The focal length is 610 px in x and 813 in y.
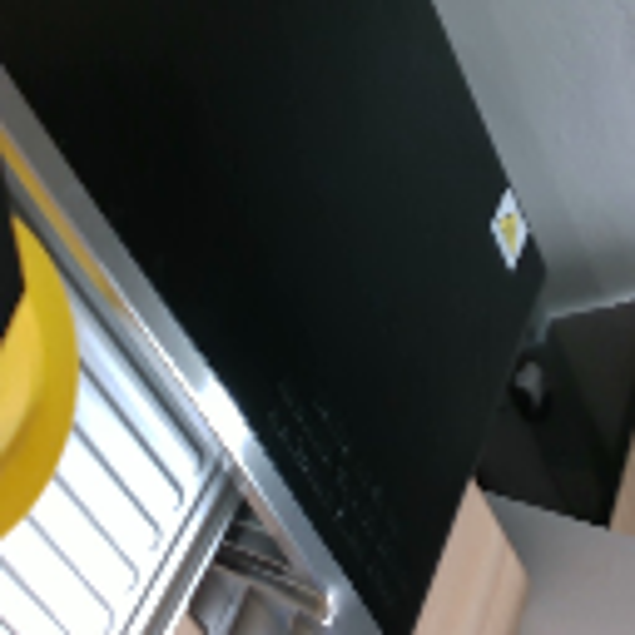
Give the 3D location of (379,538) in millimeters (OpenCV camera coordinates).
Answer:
(33, 89, 328)

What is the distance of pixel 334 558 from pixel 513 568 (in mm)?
502

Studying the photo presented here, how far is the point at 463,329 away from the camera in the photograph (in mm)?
377

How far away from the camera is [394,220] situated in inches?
13.76

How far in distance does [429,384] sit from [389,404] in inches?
1.26

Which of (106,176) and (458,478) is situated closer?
(106,176)

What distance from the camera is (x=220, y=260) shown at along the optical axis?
285mm

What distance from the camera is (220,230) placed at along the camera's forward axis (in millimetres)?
286

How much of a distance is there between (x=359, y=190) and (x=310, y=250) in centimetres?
4.3

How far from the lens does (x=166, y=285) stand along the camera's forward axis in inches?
10.59

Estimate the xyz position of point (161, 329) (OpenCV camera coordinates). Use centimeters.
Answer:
(-6.9, 0.5, 26.8)

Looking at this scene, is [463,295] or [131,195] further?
[463,295]

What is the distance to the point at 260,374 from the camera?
0.961 ft

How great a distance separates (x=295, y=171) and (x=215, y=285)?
0.211 feet

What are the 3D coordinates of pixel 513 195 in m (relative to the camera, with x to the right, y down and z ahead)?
(0.131, -0.060, 0.413)

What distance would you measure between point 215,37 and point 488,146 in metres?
0.195

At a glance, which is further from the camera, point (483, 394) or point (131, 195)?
point (483, 394)

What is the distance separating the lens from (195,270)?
0.277 metres

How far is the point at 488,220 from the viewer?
1.300ft

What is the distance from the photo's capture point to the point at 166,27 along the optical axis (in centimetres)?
27.8

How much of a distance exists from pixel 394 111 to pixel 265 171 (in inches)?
3.72
